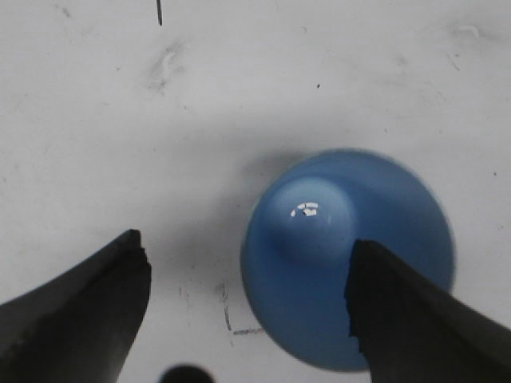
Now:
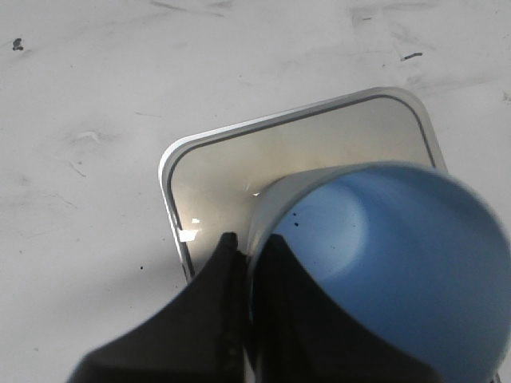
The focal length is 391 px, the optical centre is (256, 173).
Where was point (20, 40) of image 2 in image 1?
out of view
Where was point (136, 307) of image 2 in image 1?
[483, 210]
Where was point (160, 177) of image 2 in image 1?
out of view
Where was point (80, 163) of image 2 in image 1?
[456, 55]
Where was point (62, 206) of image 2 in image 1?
[432, 94]
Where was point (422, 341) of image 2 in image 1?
out of view
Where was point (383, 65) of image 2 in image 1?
out of view
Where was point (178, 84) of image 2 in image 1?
out of view
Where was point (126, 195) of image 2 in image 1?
[494, 98]
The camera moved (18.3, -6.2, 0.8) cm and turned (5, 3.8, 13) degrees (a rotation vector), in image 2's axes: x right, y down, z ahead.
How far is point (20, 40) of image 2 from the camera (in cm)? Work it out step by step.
Match in image 1: out of view, so can't triangulate
Estimated depth: about 23.1 cm
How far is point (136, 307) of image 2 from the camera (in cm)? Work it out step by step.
Match in image 1: (483, 210)
Lens distortion: small
Corrected for the turn = (483, 210) rotated by (-5, -3.8, -13) degrees = (457, 195)
Disparity in x = 457 - 136 = 321 px
Pixels from centre = 457 - 256 = 201 px
Depth = (focal length * move right - pixels from centre * move ahead) / disparity = (391 * 18.3 - 201 * 0.8) / 321 = (7155.3 - 160.8) / 321 = 6994.5 / 321 = 21.8 cm
